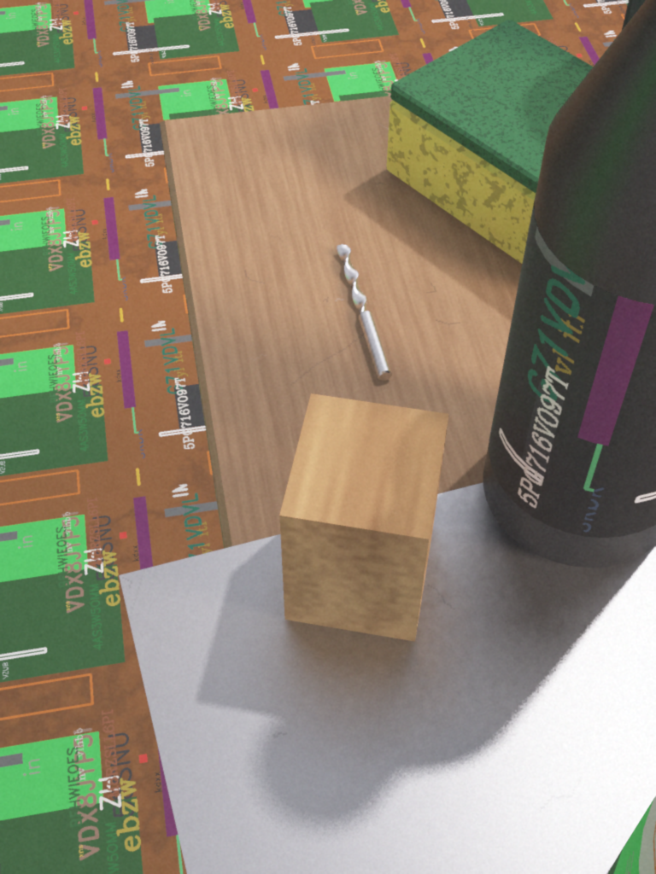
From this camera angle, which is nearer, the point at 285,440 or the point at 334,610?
the point at 334,610

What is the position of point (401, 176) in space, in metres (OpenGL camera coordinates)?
(0.026, 0.092, -0.407)

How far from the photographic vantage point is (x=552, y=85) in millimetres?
384

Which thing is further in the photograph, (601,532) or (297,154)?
(297,154)

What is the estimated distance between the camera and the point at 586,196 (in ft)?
0.733

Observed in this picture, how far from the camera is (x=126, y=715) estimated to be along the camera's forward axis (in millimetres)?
929

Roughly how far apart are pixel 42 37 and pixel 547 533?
1.402 meters

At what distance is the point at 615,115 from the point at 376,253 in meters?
0.176

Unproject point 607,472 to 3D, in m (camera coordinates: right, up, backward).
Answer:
(0.067, -0.008, -0.275)

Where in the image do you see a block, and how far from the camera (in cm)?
(360, 515), 26.1 cm

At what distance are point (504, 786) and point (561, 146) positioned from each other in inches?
5.80

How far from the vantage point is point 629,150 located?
21.5cm

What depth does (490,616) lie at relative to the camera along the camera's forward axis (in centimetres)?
30.0

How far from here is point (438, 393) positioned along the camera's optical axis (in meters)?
0.349

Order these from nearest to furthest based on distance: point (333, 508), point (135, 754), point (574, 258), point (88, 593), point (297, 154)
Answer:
point (574, 258) < point (333, 508) < point (297, 154) < point (135, 754) < point (88, 593)

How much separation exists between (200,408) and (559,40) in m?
0.764

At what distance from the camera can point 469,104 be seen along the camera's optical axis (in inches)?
14.86

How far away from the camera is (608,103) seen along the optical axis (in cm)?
21.7
